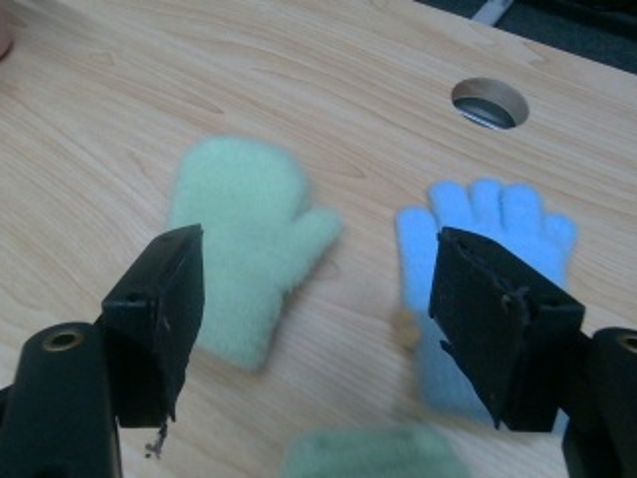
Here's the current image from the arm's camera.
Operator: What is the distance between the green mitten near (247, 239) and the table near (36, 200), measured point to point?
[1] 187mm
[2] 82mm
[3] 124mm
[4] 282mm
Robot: 3
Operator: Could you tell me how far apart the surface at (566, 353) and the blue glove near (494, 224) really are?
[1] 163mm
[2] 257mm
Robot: 1
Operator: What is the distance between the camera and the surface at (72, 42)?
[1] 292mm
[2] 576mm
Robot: 1
